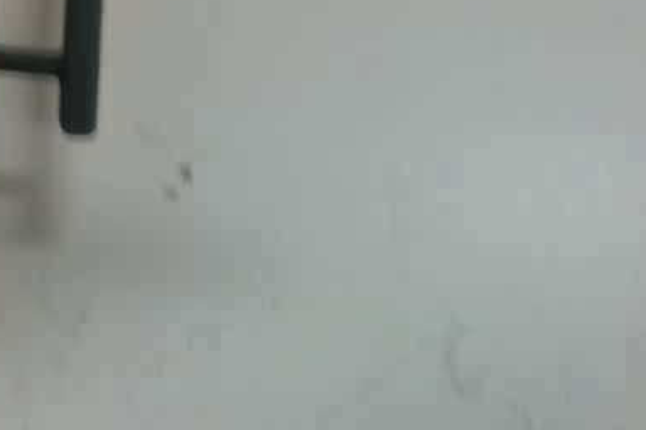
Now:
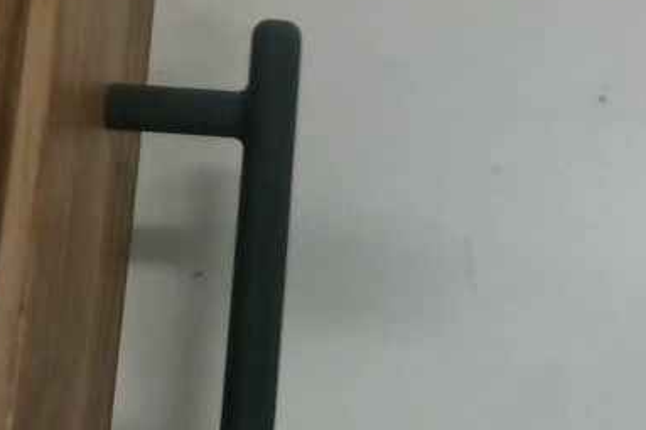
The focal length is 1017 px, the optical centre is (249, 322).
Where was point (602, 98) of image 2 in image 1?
out of view
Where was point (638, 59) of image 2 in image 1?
out of view
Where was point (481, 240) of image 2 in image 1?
out of view
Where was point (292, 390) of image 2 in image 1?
[125, 13]
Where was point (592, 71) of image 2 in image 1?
out of view
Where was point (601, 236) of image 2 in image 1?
out of view
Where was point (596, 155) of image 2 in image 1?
out of view
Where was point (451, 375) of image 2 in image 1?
[236, 0]
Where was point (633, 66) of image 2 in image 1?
out of view
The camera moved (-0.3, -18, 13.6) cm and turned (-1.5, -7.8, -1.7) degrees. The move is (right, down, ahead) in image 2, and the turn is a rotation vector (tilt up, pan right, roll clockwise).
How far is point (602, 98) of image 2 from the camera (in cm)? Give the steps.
Same point in image 1: out of view, so can't triangulate
Estimated depth: about 35.8 cm
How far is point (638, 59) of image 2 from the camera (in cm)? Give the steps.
Same point in image 1: out of view, so can't triangulate
Estimated depth: about 36.1 cm
